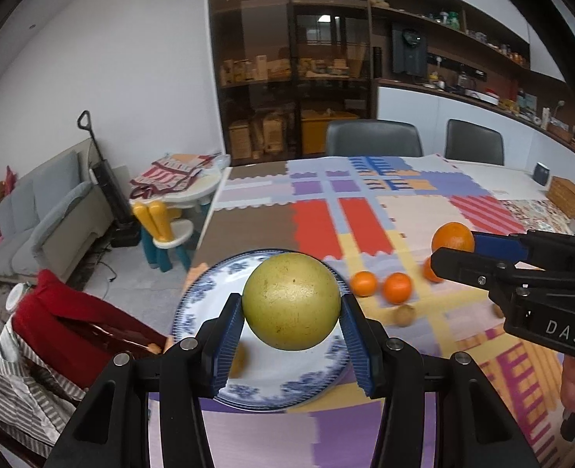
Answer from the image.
Input: Figure out the depth difference between the spot at pixel <240, 109> and the closer spot at pixel <483, 178>
Give it in centimetres.
Output: approximately 65.9 centimeters
Input: checking depth order, the spot at pixel <253, 125> or the spot at pixel <473, 186> nearer the camera?
Output: the spot at pixel <473, 186>
Input: If I drew a straight line from the spot at pixel <473, 186> to the spot at pixel <483, 178>, how long would it be? Give it in centimetres.
Output: approximately 13.3 centimeters
Input: Tell me the distance from the camera to the spot at pixel <420, 363>. Give it in centimetres.
Output: approximately 6.2 centimeters
Input: How much distance lies between the spot at pixel <113, 93> and the spot at pixel <319, 219>, point to point? Give it in centimetres.
Output: approximately 180.3 centimeters
Input: If you measured from the camera, would the spot at pixel <113, 93> or the spot at pixel <319, 219> be closer?
Output: the spot at pixel <319, 219>
